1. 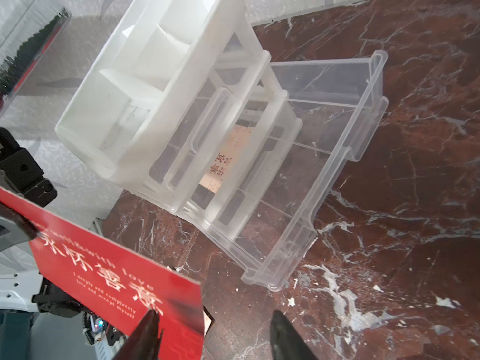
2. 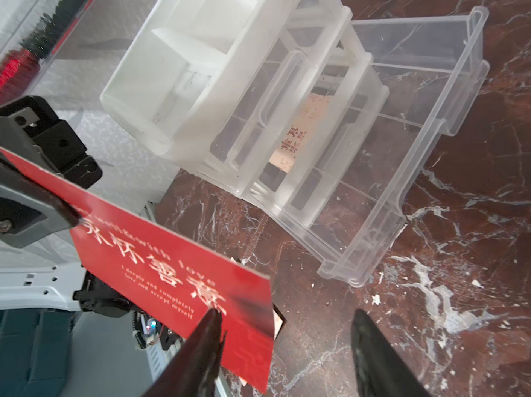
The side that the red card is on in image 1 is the left.
